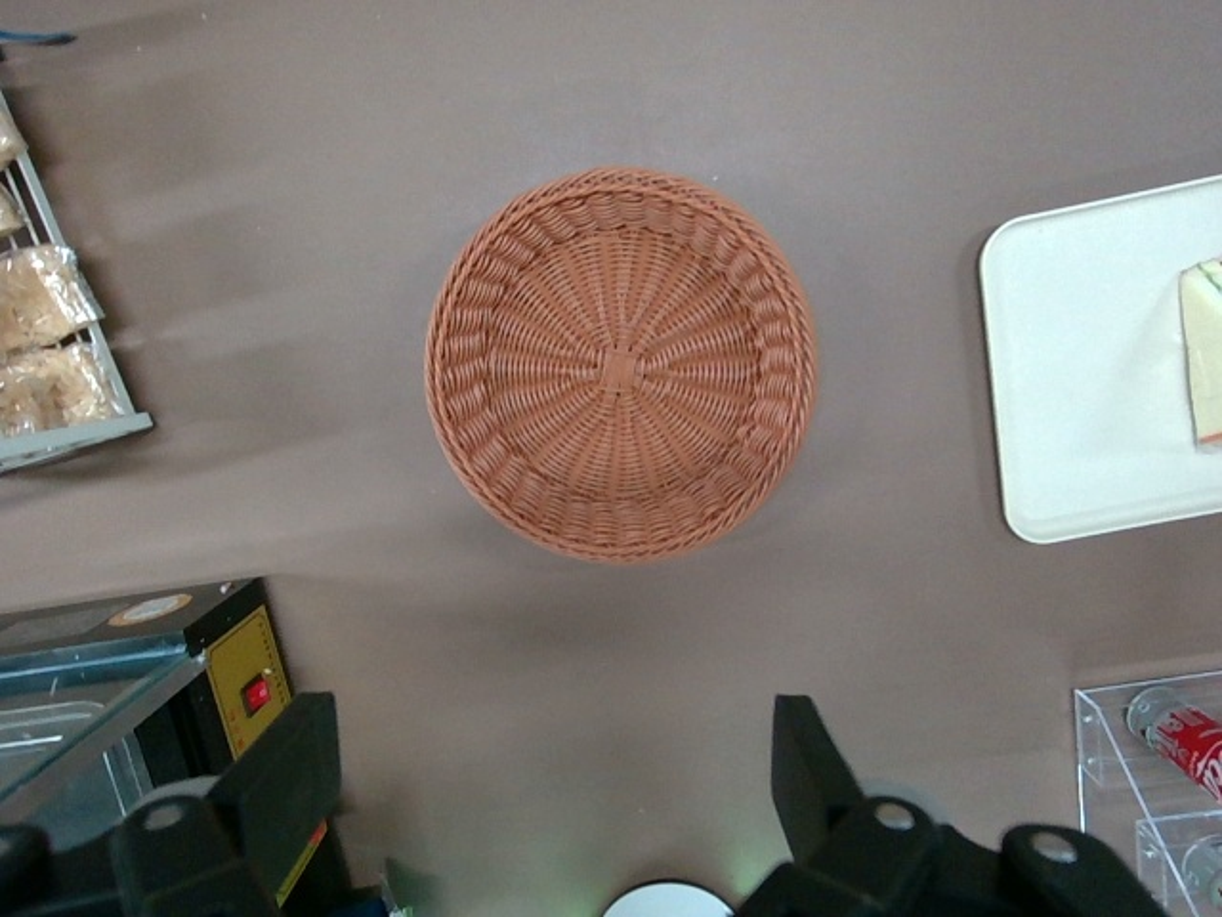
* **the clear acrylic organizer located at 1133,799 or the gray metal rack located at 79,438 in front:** gray metal rack
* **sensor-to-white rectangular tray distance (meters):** 0.603
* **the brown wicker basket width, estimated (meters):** 0.292
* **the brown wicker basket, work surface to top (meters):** 0.059
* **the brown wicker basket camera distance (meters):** 0.595
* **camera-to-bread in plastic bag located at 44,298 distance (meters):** 0.567
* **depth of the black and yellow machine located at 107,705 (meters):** 0.481
